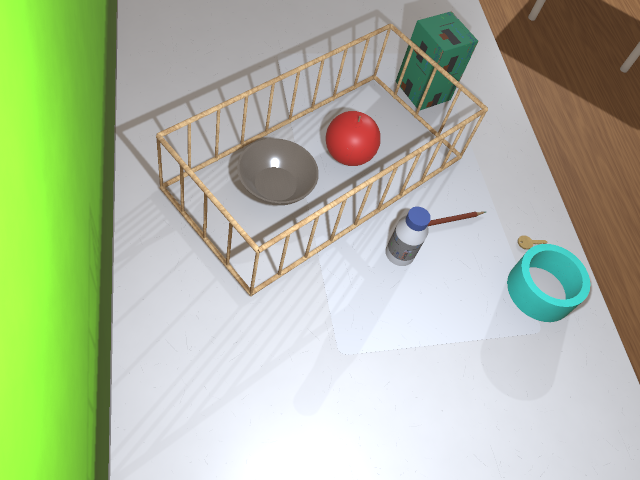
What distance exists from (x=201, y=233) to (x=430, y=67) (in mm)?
442

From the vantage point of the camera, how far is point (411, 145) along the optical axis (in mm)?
1017

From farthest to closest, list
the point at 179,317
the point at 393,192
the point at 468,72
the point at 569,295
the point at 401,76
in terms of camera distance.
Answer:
1. the point at 468,72
2. the point at 401,76
3. the point at 393,192
4. the point at 569,295
5. the point at 179,317

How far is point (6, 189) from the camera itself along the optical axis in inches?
15.49

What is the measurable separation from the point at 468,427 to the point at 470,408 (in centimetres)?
2.5

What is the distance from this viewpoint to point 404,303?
2.824 ft

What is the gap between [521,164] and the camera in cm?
103.5

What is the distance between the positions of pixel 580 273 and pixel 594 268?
101.5cm

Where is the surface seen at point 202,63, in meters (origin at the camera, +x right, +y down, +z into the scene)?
(-0.190, -0.286, 1.037)

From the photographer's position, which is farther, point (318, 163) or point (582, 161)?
point (582, 161)

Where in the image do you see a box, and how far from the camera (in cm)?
(444, 50), 95.4 cm

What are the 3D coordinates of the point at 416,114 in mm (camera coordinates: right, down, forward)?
(157, -204, 1043)

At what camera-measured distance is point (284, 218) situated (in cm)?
90.2

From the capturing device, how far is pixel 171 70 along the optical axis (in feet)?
3.34

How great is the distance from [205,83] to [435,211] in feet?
1.36

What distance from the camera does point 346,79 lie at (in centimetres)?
107.2

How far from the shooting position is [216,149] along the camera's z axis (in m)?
0.91

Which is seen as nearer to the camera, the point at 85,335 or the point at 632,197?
the point at 85,335
